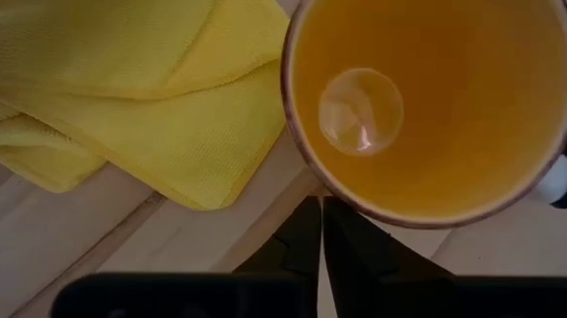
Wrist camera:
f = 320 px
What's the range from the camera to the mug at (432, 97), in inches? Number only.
4.8

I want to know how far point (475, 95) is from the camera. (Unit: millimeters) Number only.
104

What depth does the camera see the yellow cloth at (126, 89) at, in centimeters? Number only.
16.8

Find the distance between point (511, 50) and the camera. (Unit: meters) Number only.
0.091

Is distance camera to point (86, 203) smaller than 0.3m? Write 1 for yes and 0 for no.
1

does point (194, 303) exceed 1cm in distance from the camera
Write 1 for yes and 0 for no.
1

